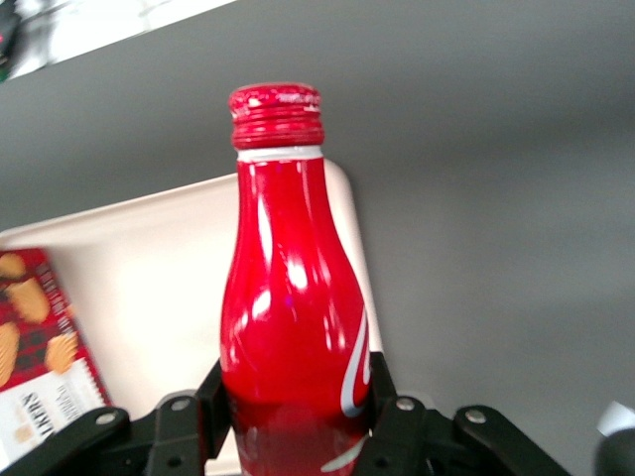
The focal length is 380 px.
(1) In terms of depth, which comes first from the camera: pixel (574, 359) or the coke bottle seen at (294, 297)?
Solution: The coke bottle seen at (294, 297) is nearer.
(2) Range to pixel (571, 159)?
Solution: That's 30.6 cm.
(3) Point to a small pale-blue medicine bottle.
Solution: I can't answer that: there isn't a small pale-blue medicine bottle in the photo.
